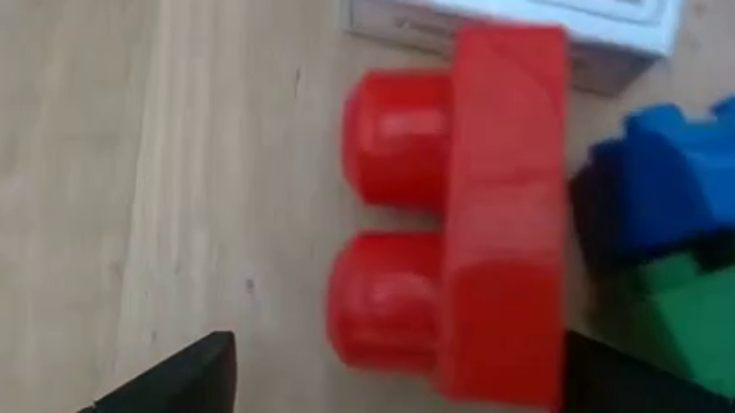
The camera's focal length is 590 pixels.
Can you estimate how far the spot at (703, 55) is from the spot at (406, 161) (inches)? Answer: 3.1 in
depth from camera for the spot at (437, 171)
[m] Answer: 0.105 m
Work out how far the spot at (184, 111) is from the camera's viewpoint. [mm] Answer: 133 mm
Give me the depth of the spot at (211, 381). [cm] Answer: 8.9 cm
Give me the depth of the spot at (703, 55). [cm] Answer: 13.6 cm
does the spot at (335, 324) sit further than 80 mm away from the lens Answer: yes
